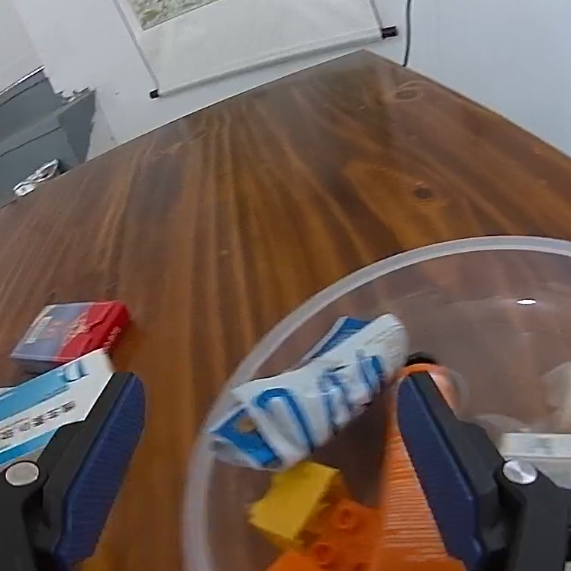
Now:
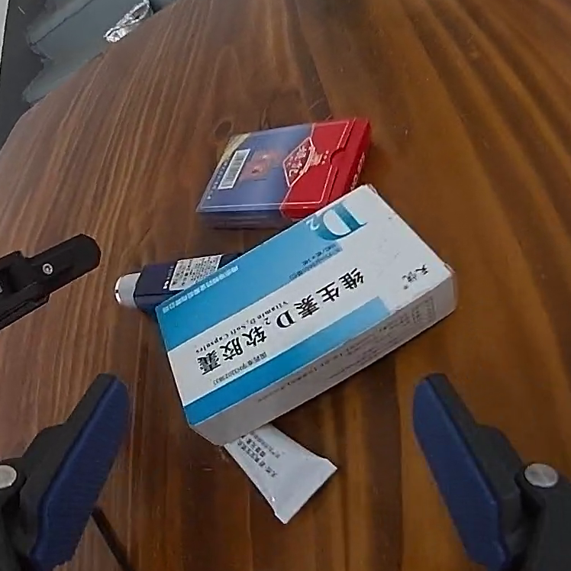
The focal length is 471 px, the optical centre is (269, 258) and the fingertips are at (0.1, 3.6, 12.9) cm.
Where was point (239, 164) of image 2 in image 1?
[42, 326]
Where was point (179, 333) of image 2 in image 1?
out of view
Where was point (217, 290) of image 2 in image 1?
out of view
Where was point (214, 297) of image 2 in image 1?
out of view
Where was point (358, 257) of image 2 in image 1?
[75, 394]
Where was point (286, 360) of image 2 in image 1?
[18, 449]
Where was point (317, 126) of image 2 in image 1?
[93, 304]
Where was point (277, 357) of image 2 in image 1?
[15, 447]
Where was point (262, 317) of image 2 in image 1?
[14, 424]
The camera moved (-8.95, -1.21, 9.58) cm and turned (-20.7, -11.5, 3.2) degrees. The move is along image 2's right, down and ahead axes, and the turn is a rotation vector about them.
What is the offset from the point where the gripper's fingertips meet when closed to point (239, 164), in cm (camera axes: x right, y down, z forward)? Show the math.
In image 1: (42, 326)
Lens distortion: too large to triangulate
Depth by eye: about 26.5 cm
Right of the camera = (x - centre x) * depth / focal length = (239 - 269) * 26.5 / 471 = -1.7 cm
Down from the camera = (y - centre y) * depth / focal length = (164 - 258) * 26.5 / 471 = -5.3 cm
Offset = (right, down, depth) - fingertips = (-1.7, -5.3, 26.5) - (0.1, 3.6, 12.9) = (-1.8, -8.9, 13.6) cm
Between the fingers? no
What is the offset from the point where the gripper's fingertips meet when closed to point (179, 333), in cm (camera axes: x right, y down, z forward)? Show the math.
In image 1: out of view, so can't triangulate
Depth by eye: about 18.5 cm
Right of the camera = (x - centre x) * depth / focal length = (179 - 269) * 18.5 / 471 = -3.5 cm
Down from the camera = (y - centre y) * depth / focal length = (333 - 258) * 18.5 / 471 = 2.9 cm
Offset = (right, down, depth) - fingertips = (-3.5, 2.9, 18.5) - (0.1, 3.6, 12.9) = (-3.6, -0.7, 5.6) cm
Between the fingers? no
